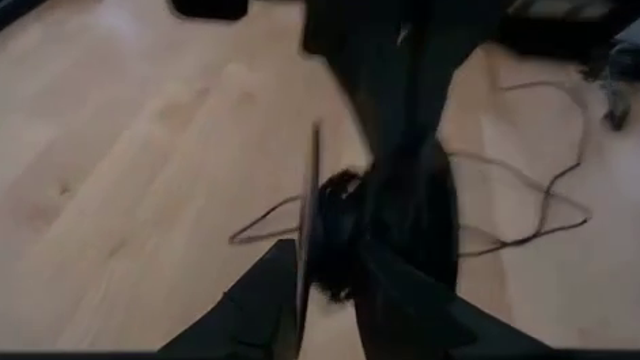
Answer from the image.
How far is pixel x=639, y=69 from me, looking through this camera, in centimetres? From the lens, pixel x=639, y=69 is about 58.4 cm away.
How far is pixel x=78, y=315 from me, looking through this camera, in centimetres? From the lens, pixel x=78, y=315 is about 23.2 cm away.
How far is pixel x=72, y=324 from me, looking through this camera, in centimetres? From the lens, pixel x=72, y=324 is about 22.9 cm away.
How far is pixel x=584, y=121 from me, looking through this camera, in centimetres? From the lens, pixel x=584, y=121 is about 49.7 cm away.
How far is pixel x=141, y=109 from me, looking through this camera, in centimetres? From the lens, pixel x=141, y=109 is about 36.1 cm away.
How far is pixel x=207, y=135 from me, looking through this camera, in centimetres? From the lens, pixel x=207, y=135 is about 35.7 cm away.
